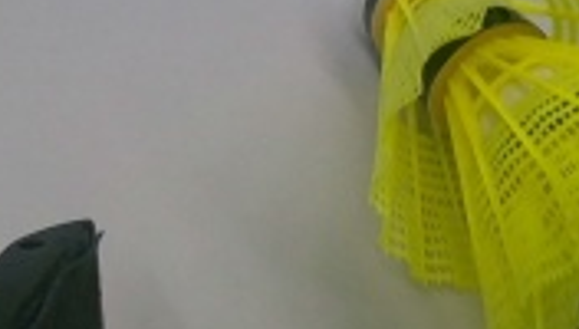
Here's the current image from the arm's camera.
The surface at (x=149, y=126) vs the surface at (x=481, y=4): is the first one farther from the camera? Answer yes or no.
yes

How far is the surface at (x=320, y=278) from me, looking through this camera?
roughly 13.4 centimetres

Which object lies further away from the lens, the surface at (x=90, y=314) or the surface at (x=340, y=41)?
the surface at (x=340, y=41)

